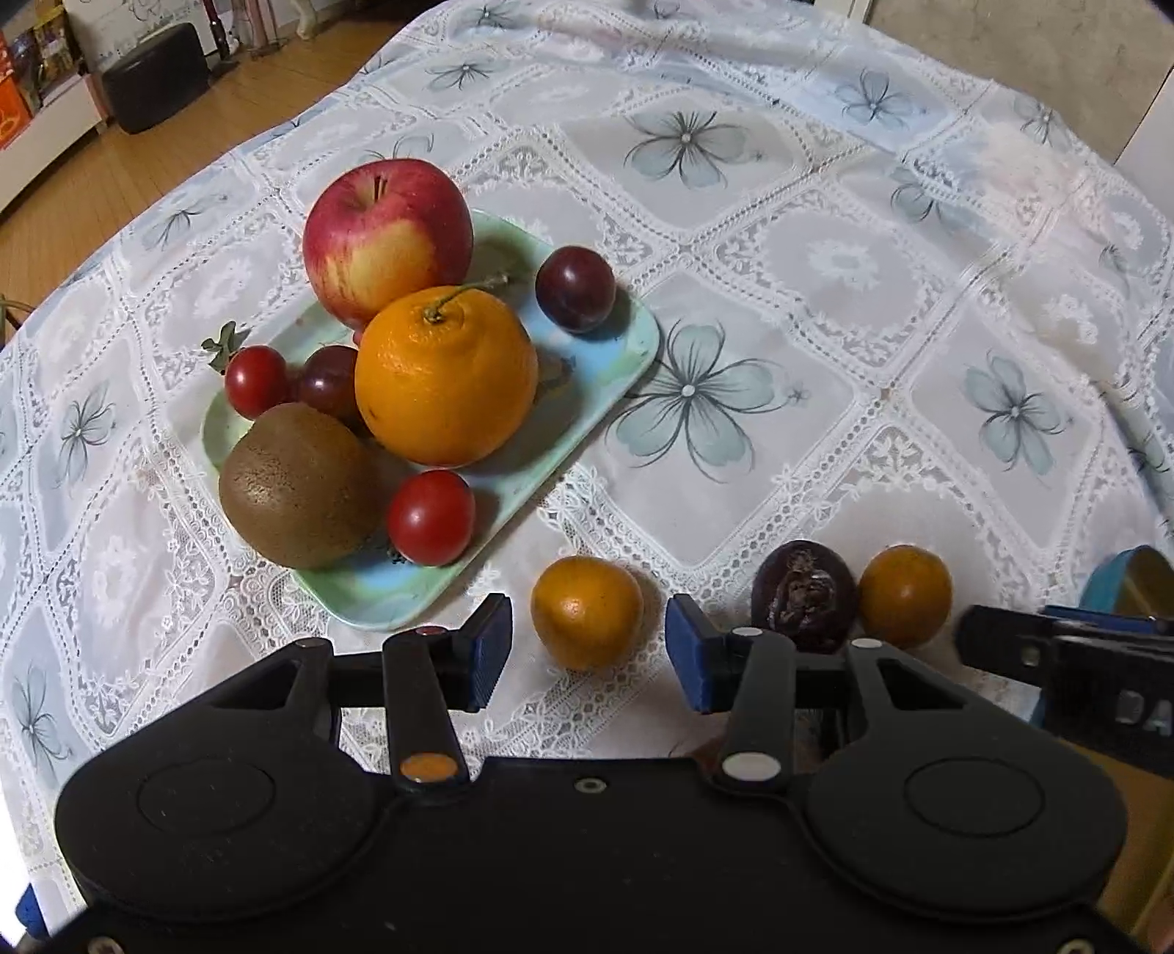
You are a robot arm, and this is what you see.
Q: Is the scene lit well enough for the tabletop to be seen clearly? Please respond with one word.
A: Yes
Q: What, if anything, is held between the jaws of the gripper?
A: The gripper does not appear to be holding anything, as its jaws are open.
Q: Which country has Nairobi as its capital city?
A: Kenya
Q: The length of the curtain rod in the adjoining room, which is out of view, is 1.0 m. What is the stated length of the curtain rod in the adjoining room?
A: 1.0 m
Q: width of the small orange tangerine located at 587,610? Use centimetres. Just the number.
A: 3.6
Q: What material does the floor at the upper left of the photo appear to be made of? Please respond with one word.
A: Wood
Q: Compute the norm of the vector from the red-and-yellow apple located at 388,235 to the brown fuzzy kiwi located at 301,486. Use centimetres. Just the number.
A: 9.6
